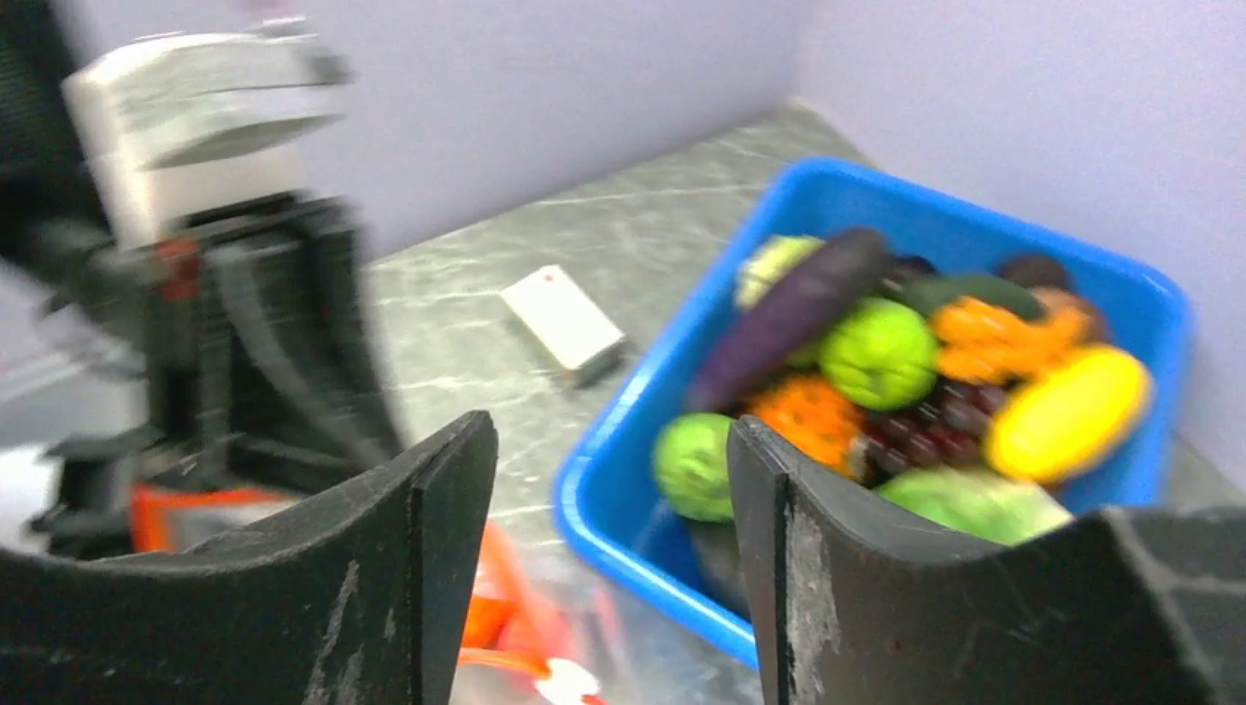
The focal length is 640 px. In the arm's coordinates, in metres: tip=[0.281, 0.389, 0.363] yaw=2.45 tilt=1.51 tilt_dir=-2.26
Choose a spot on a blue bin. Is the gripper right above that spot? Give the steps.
Blue bin: pixel (594, 481)
Spot straight below the gripper: (649, 687)
Offset right in the image ≈ -0.031 m
Offset up in the image ≈ 0.098 m
Image right, in the arm's axes = (cos(yaw), sin(yaw)) = (cos(2.45), sin(2.45)) = (-0.770, 0.638)
Image up, in the arm's axes = (-sin(yaw), cos(yaw)) = (-0.638, -0.770)
Move = offset right × image right + offset up × image up = -0.031 × (-0.770, 0.638) + 0.098 × (-0.638, -0.770) = (-0.039, -0.095) m
New position = tip + move = (0.281, 0.389) + (-0.039, -0.095) = (0.242, 0.294) m
Length of the move = √((-0.039)² + (-0.095)²) = 0.103 m
Lined up (within 0.02 m)? 0.103 ≥ 0.02, so no
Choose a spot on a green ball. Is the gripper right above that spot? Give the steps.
Green ball: pixel (689, 448)
Spot straight below the gripper: (649, 687)
Offset right in the image ≈ 0.030 m
Offset up in the image ≈ 0.116 m
Image right, in the arm's axes = (cos(yaw), sin(yaw)) = (cos(2.45), sin(2.45)) = (-0.770, 0.638)
Image up, in the arm's axes = (-sin(yaw), cos(yaw)) = (-0.638, -0.770)
Move = offset right × image right + offset up × image up = 0.030 × (-0.770, 0.638) + 0.116 × (-0.638, -0.770) = (-0.097, -0.070) m
New position = tip + move = (0.281, 0.389) + (-0.097, -0.070) = (0.184, 0.319) m
Length of the move = √((-0.097)² + (-0.070)²) = 0.120 m
Lined up (within 0.02 m)? 0.120 ≥ 0.02, so no
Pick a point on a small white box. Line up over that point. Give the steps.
Small white box: pixel (582, 338)
Spot straight below the gripper: (649, 687)
Offset right in the image ≈ -0.054 m
Offset up in the image ≈ 0.269 m
Image right, in the arm's axes = (cos(yaw), sin(yaw)) = (cos(2.45), sin(2.45)) = (-0.770, 0.638)
Image up, in the arm's axes = (-sin(yaw), cos(yaw)) = (-0.638, -0.770)
Move = offset right × image right + offset up × image up = -0.054 × (-0.770, 0.638) + 0.269 × (-0.638, -0.770) = (-0.130, -0.242) m
New position = tip + move = (0.281, 0.389) + (-0.130, -0.242) = (0.151, 0.147) m
Length of the move = √((-0.130)² + (-0.242)²) = 0.275 m
Lined up to begin with (within 0.02 m)? 0.275 ≥ 0.02, so no
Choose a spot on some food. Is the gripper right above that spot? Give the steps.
Food: pixel (1070, 414)
Spot straight below the gripper: (649, 687)
Offset right in the image ≈ 0.259 m
Offset up in the image ≈ 0.123 m
Image right, in the arm's axes = (cos(yaw), sin(yaw)) = (cos(2.45), sin(2.45)) = (-0.770, 0.638)
Image up, in the arm's axes = (-sin(yaw), cos(yaw)) = (-0.638, -0.770)
Move = offset right × image right + offset up × image up = 0.259 × (-0.770, 0.638) + 0.123 × (-0.638, -0.770) = (-0.278, 0.071) m
New position = tip + move = (0.281, 0.389) + (-0.278, 0.071) = (0.003, 0.460) m
Length of the move = √((-0.278)² + 0.071²) = 0.287 m
Lined up (within 0.02 m)? 0.287 ≥ 0.02, so no
